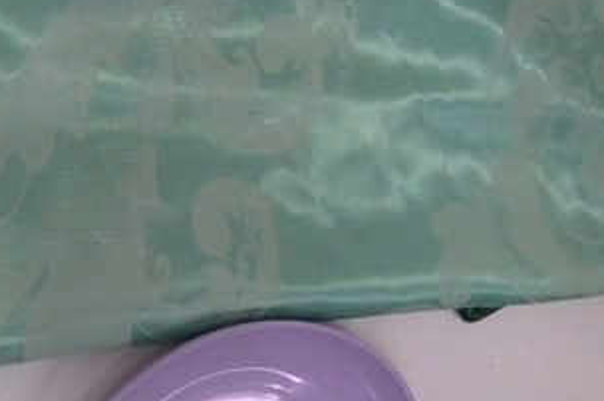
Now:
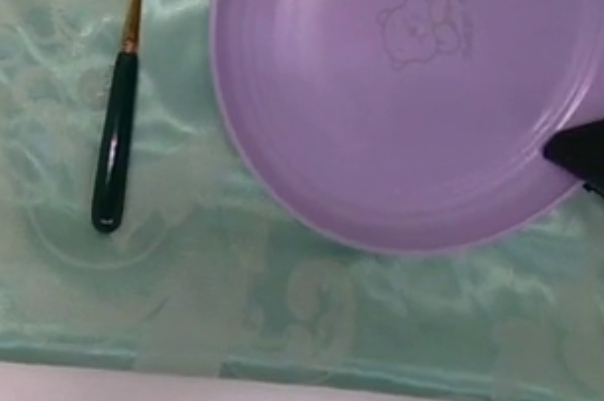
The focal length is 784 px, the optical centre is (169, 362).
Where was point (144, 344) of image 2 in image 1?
[32, 327]
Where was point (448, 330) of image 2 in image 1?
[382, 234]
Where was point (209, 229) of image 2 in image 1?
[83, 167]
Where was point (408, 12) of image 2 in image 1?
out of view
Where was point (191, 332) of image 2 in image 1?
[87, 299]
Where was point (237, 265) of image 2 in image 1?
[126, 205]
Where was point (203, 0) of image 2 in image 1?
out of view
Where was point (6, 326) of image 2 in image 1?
out of view
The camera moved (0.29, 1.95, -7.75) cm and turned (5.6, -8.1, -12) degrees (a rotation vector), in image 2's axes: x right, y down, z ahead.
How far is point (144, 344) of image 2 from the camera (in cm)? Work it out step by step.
In image 1: (32, 327)
Lens distortion: small
Without the rotation = (32, 327) rotated by (-5.6, 8.1, 12) degrees = (146, 387)
Shift in y = 387 − 344 = 43 px
Pixels from centre = 387 − 362 = 25 px
Depth = (focal length × move down − pixels from centre × move ahead) ÷ shift = (784 × 1.95 − 25 × (-7.75)) ÷ 43 = (1528.8 − (-193.75)) ÷ 43 = 1722.55 ÷ 43 = 40.1 cm
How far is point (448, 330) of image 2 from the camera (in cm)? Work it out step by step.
In image 1: (382, 234)
Lens distortion: small
Without the rotation = (382, 234) rotated by (-5.6, 8.1, 12) degrees = (519, 367)
Shift in x = 519 − 448 = 71 px
Pixels from centre = 519 − 169 = 350 px
Depth = (focal length × move right − pixels from centre × move ahead) ÷ shift = (784 × 0.29 − 350 × (-7.75)) ÷ 71 = (227.36 − (-2712.5)) ÷ 71 = 2939.86 ÷ 71 = 41.4 cm
